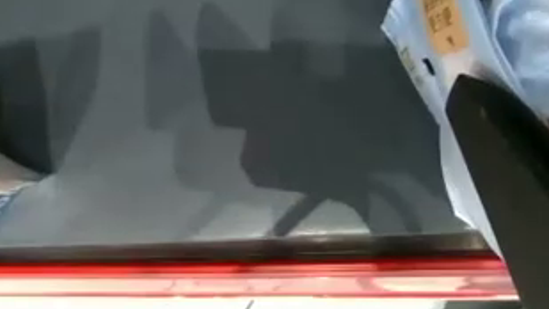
**Give the depth of pixel (340, 245) relative to the camera. (in centimetres)**
Roughly 22.4 centimeters

**Give the depth of pixel (541, 29) relative to the camera. (in centimetres)**
Roughly 11.7 centimeters

**Give the depth of pixel (500, 201) relative to the camera. (in centimetres)**
Roughly 11.6 centimeters

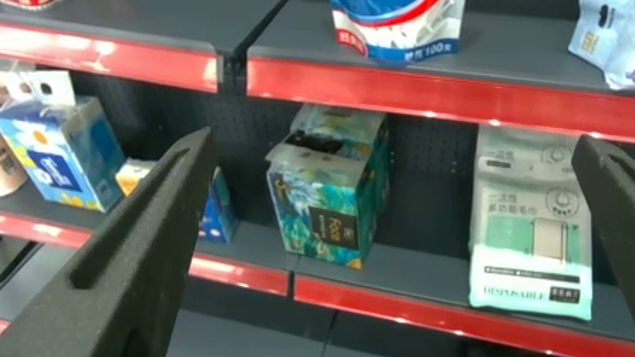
**Give the depth of the white pack at (532, 241) relative to the camera. (in centimetres)**
Roughly 65.1 centimeters

**Give the depth of pixel (104, 160) relative to the camera. (in centimetres)**
Roughly 79.3 centimeters

**Give the depth of the teal box at (328, 184) relative to the camera. (in centimetres)**
Roughly 61.0 centimeters

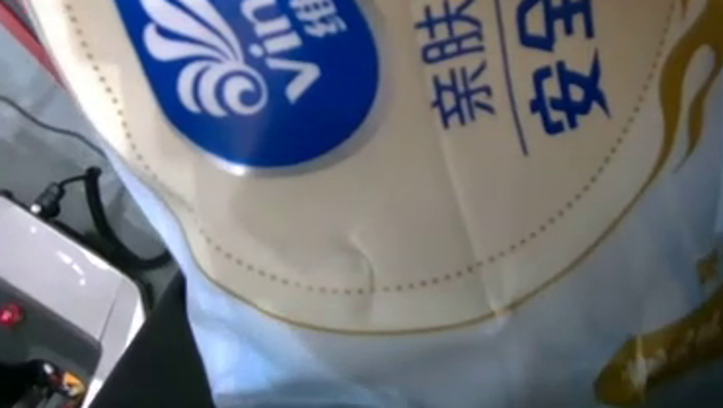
**Give the depth of pixel (43, 116) relative to the camera. (in centimetres)**
Roughly 110.9 centimeters

**Give the depth of pixel (94, 299) relative to the camera. (in centimetres)**
Roughly 100.6 centimeters

**Give the depth of pixel (114, 229) relative to the camera. (in centimetres)**
Roughly 112.0 centimeters

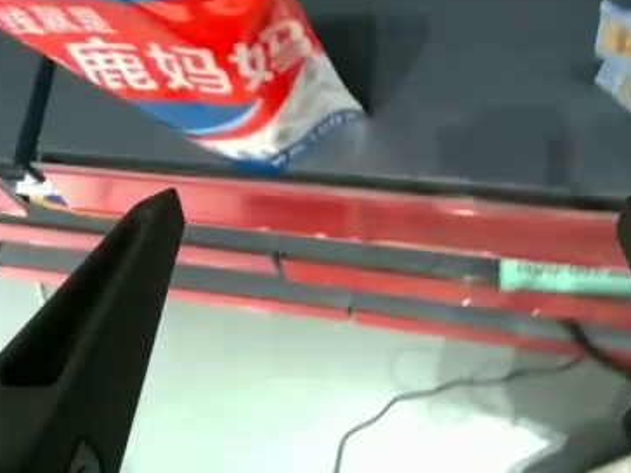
**Give the depth of the dark grey metal shelf at (503, 92) relative to the camera. (in centimetres)**
Roughly 28.1 centimeters

**Give the depth of pixel (104, 16) relative to the camera. (in centimetres)**
Roughly 20.7 centimeters

**Give the depth of pixel (40, 330) relative to the camera. (in centimetres)**
Roughly 9.1 centimeters

